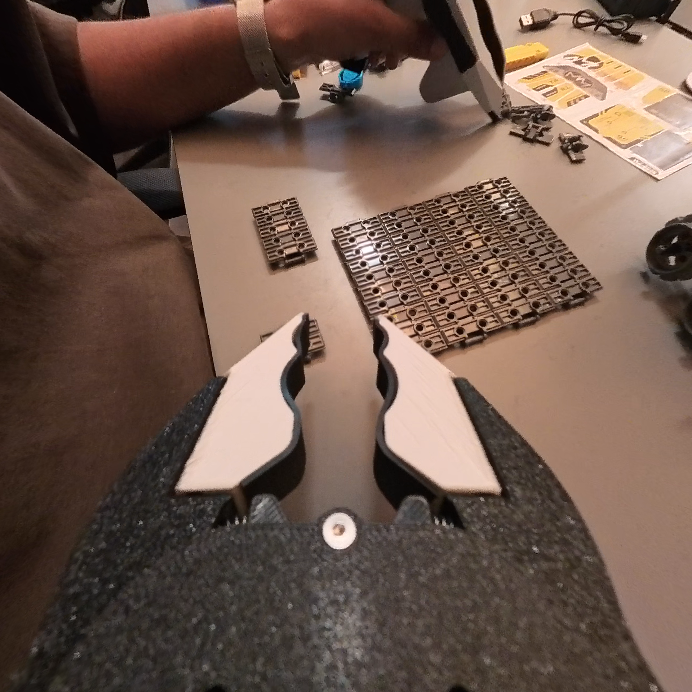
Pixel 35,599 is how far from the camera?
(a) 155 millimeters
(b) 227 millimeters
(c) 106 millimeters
c
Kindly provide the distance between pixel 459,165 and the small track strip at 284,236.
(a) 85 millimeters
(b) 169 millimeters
b
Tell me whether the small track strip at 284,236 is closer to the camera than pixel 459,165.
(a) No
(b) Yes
b
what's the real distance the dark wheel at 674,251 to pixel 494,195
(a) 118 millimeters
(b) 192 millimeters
a
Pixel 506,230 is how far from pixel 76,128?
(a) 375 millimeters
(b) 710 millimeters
a
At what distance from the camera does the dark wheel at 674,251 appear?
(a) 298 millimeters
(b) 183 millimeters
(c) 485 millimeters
b
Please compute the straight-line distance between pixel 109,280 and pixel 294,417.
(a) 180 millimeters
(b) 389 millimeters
a
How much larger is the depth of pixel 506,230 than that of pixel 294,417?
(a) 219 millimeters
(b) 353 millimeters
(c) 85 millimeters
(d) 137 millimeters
d
